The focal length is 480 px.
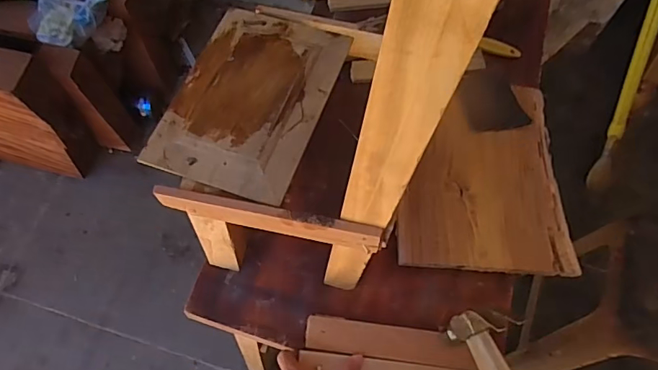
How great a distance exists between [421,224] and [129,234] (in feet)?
3.801

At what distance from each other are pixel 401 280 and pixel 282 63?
0.318 metres

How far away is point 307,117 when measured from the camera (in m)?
0.488

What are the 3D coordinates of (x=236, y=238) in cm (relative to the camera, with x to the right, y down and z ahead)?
(-12.7, 7.3, 64.9)

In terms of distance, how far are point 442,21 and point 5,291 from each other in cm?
165.5

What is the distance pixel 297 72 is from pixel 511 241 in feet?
1.184

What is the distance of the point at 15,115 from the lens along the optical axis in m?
1.386

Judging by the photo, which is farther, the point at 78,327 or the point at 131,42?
the point at 131,42

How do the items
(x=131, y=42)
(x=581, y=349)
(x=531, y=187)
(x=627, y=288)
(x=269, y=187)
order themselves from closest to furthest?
(x=269, y=187) → (x=531, y=187) → (x=627, y=288) → (x=581, y=349) → (x=131, y=42)

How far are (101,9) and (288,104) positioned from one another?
124.8 cm

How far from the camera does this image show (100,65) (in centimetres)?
148.4

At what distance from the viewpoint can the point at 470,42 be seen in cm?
21.8

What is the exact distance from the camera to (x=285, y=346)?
59.7 centimetres

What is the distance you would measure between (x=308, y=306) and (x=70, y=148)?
1193mm

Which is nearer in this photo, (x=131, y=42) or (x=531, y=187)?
(x=531, y=187)

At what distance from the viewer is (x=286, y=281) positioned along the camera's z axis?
63.0cm

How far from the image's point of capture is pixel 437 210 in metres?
0.660

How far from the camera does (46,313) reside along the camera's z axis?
1380 mm

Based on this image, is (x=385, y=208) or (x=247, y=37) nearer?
(x=385, y=208)

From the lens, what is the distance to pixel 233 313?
0.607 metres

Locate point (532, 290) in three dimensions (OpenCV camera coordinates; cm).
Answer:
(47.5, 25.0, 118.7)

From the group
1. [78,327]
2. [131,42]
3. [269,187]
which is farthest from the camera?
[131,42]

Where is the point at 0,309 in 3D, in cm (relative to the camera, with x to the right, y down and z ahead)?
(-100.7, 37.9, 137.3)
